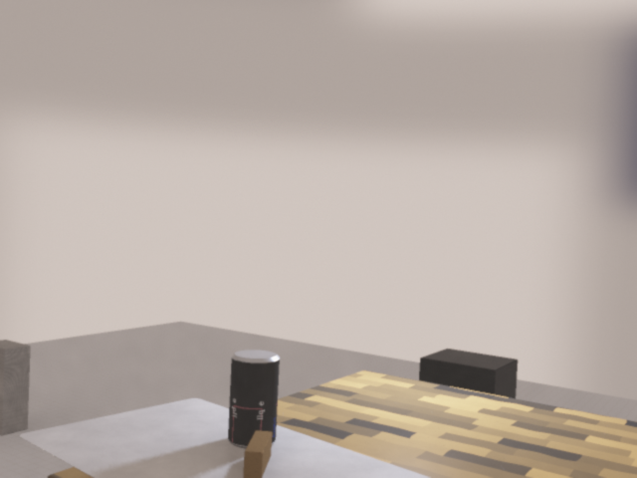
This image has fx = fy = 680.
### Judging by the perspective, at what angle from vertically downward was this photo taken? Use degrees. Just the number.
88

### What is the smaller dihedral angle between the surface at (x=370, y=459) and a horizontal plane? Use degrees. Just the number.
1

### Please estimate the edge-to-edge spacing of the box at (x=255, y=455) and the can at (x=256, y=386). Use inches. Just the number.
0.7

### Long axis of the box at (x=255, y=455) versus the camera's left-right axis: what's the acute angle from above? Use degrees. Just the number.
86

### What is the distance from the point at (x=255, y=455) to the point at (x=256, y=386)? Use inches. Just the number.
4.5

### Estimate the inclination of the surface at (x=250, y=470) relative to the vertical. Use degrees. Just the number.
0

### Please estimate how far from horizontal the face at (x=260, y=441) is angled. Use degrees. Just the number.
1

